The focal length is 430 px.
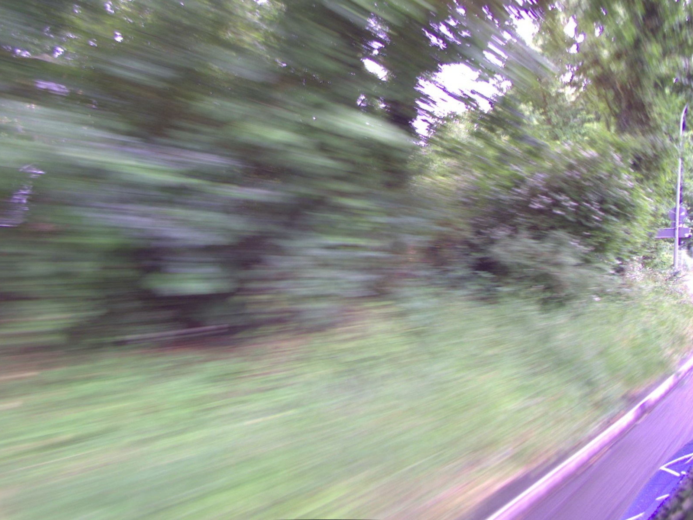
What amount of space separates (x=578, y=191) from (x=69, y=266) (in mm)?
8698

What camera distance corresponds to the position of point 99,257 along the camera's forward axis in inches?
129

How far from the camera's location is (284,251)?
12.0ft

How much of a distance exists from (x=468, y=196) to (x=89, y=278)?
8.27 m

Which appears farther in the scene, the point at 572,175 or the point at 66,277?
the point at 572,175

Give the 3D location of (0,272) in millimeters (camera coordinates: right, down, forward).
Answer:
(-2621, 91, 3148)

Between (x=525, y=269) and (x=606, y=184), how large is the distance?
261cm

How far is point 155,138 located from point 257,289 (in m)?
1.76

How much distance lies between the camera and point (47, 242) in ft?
10.4

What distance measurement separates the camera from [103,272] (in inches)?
141

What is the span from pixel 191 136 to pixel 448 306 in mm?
3744

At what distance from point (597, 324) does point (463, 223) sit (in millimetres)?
3657

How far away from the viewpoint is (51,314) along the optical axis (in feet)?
11.7

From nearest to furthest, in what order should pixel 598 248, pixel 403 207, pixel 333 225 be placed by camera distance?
1. pixel 333 225
2. pixel 403 207
3. pixel 598 248

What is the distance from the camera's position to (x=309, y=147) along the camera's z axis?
3713 millimetres

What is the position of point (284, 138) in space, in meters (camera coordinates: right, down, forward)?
(-0.46, -0.86, 3.13)

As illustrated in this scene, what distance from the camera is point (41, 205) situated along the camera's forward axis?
3111 mm

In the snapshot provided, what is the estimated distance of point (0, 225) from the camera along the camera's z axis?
3579mm

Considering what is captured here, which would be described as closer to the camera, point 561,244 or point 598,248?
point 561,244

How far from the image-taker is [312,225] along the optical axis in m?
3.75

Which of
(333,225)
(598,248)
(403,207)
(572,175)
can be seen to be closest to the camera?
(333,225)

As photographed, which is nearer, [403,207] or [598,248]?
[403,207]

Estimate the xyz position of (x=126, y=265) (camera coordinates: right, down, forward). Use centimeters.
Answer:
(-200, 5, 383)
